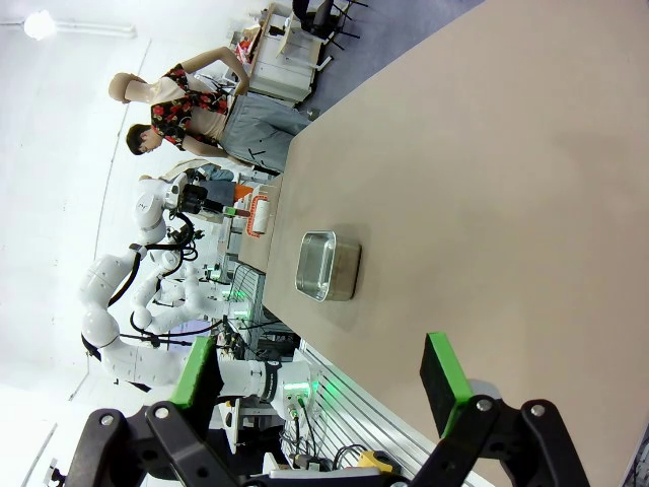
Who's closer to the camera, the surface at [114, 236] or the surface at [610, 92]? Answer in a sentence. The closer one is the surface at [610, 92].
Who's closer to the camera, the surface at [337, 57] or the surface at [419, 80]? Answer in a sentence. The closer one is the surface at [419, 80].
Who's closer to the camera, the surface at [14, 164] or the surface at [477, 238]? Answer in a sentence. The closer one is the surface at [477, 238].
